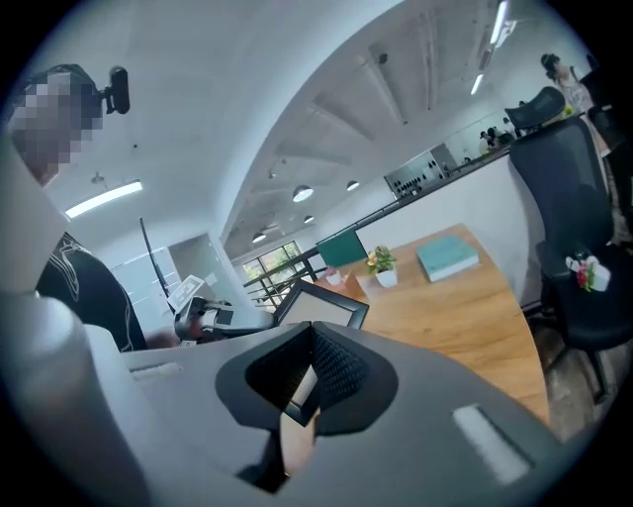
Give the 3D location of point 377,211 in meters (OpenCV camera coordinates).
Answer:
(2.487, -1.568, 5.532)

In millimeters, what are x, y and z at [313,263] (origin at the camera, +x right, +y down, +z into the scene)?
(-13, 141, 1645)

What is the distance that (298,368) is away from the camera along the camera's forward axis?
8.5cm

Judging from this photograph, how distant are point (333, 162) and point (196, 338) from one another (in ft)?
18.122

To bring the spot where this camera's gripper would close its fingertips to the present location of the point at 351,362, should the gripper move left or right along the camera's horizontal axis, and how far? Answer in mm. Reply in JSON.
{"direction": "right", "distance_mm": 25}

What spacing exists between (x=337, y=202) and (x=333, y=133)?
3161 millimetres

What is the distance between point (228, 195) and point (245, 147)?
899 millimetres

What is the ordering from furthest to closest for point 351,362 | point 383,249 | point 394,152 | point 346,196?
point 346,196 → point 394,152 → point 383,249 → point 351,362

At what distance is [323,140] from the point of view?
3615 mm

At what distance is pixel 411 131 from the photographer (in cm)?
366.7

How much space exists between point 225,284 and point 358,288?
10.452 feet

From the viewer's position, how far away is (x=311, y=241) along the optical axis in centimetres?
648.9

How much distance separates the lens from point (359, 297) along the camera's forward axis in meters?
0.561

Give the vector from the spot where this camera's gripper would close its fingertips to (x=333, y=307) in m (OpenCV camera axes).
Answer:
(0.034, 0.024, 0.089)

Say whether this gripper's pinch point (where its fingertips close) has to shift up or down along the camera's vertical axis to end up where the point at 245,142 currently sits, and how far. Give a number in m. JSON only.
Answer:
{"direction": "up", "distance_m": 1.325}

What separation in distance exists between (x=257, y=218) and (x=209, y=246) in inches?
113.23

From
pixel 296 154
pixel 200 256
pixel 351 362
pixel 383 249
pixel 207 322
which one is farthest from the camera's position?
pixel 296 154

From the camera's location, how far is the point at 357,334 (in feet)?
0.270

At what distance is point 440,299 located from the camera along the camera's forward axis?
0.989 feet

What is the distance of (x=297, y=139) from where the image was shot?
3.230 m

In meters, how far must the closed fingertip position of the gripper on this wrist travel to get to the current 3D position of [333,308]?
0.097

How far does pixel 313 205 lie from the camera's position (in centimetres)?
627.2

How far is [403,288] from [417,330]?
0.634ft

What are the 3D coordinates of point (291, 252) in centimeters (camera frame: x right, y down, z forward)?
(-97.7, 3.6, 630.3)

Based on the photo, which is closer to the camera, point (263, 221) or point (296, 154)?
point (296, 154)

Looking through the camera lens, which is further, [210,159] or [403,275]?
[210,159]

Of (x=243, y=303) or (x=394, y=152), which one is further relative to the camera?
(x=394, y=152)
